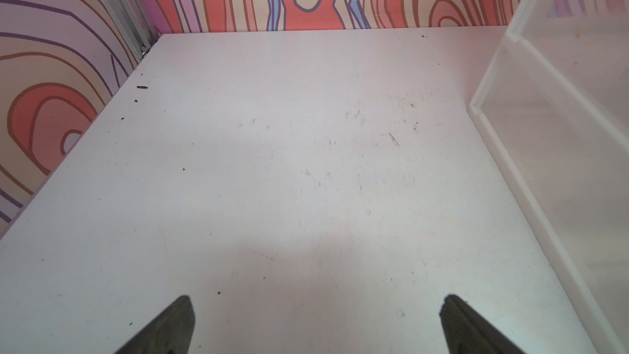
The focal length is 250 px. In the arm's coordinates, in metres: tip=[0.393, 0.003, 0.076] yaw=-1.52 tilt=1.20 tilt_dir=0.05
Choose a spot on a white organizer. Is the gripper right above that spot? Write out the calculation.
White organizer: at (574, 107)
Where the gripper would land: (319, 343)
Gap right in the picture: about 0.151 m
Gap up in the picture: about 0.095 m
Picture right, in the arm's axes = (cos(yaw), sin(yaw)) = (cos(-1.52), sin(-1.52)) = (0.051, -0.999)
Picture up, in the arm's axes = (-sin(yaw), cos(yaw)) = (0.999, 0.051)
Move = gap right * picture right + gap up * picture up = 0.151 * (0.051, -0.999) + 0.095 * (0.999, 0.051) = (0.103, -0.146) m
Target = tip + move = (0.393, 0.003) + (0.103, -0.146) = (0.496, -0.143) m
Distance to move = sqrt(0.103^2 + (-0.146)^2) = 0.179 m
Lined up (within 0.02 m)? 0.179 >= 0.02, so no
